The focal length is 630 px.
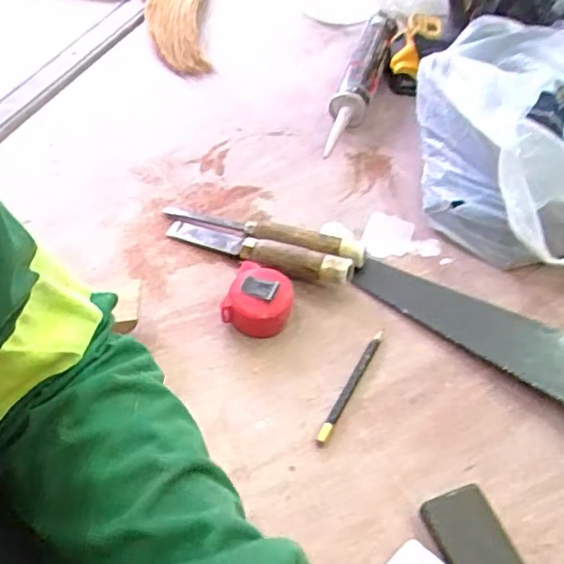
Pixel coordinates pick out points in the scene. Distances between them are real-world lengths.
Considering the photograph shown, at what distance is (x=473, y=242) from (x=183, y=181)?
1.112 ft

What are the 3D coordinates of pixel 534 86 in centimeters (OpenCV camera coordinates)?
(25.2, -19.5, 63.7)

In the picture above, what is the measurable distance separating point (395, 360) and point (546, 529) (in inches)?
7.24

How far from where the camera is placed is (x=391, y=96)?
88.8cm

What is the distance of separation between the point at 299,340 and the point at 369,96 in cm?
38.4

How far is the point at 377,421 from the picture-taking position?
22.37 inches

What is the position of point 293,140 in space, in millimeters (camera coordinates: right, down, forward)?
(15, -182, 811)

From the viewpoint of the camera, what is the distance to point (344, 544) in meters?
0.50

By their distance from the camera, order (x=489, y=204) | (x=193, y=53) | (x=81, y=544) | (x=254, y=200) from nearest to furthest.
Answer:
(x=81, y=544) < (x=489, y=204) < (x=254, y=200) < (x=193, y=53)

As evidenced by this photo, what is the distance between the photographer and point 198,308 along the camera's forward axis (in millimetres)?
636

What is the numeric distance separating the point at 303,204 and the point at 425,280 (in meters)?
0.17

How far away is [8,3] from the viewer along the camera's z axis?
107.1 cm

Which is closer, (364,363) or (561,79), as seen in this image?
(364,363)

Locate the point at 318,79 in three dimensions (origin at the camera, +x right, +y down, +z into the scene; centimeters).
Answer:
(5.3, -30.0, 93.4)

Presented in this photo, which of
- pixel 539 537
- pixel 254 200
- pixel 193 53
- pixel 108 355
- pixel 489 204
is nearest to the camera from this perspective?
pixel 108 355

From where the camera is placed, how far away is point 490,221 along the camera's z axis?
0.68m

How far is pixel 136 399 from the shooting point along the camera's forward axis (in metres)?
0.33

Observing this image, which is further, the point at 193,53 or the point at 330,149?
the point at 193,53

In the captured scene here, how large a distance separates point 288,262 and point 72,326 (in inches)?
12.99

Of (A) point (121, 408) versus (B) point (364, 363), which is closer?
(A) point (121, 408)

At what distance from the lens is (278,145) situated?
31.86 inches

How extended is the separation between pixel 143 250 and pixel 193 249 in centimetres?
5.5

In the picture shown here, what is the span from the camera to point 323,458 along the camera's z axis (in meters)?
0.55
